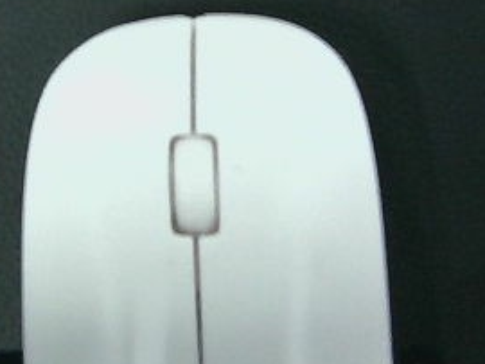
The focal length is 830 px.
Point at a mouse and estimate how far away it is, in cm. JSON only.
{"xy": [207, 338], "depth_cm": 12.6}
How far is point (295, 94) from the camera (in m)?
0.130
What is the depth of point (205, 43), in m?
0.132
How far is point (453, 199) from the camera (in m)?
0.147
